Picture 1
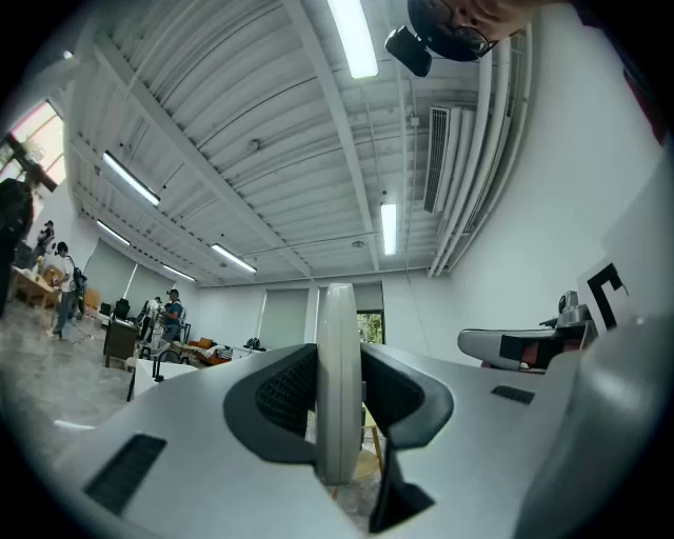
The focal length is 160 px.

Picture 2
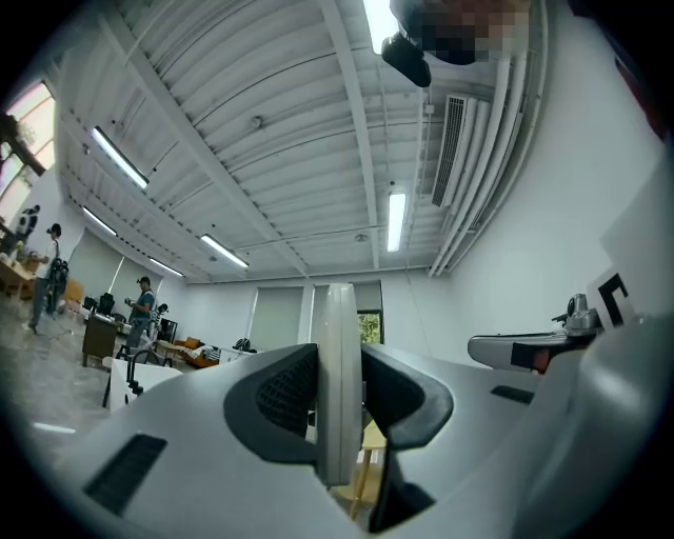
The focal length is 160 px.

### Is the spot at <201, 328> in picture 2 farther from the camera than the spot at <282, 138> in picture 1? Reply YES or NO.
YES

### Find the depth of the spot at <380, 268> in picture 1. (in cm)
403 centimeters

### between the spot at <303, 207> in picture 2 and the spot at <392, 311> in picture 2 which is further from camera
the spot at <392, 311> in picture 2

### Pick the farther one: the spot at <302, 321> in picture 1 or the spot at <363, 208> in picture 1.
the spot at <302, 321> in picture 1

